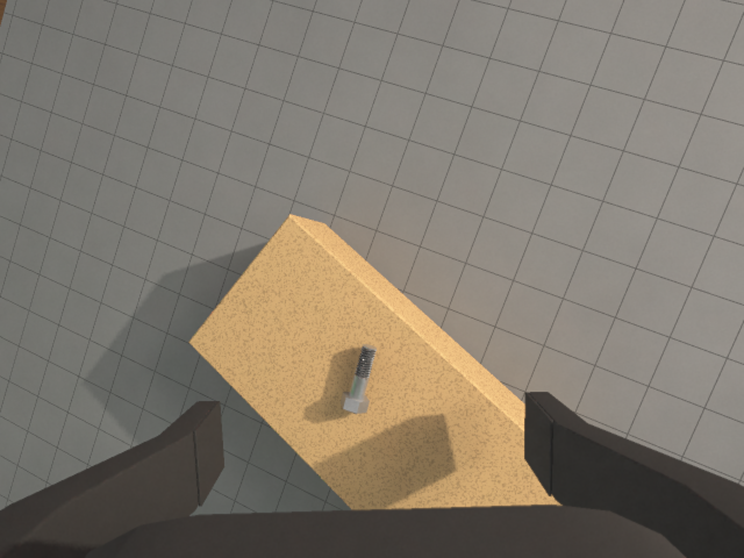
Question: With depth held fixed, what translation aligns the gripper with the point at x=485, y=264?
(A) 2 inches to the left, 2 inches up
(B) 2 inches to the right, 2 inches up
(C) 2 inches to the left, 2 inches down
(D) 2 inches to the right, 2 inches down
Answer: B

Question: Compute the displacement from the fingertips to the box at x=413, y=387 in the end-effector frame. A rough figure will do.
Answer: 1 inch to the right, 0 inches up, 1 inch forward

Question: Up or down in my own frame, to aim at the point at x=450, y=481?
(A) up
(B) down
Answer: B

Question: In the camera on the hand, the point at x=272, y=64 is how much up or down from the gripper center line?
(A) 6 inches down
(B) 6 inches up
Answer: B

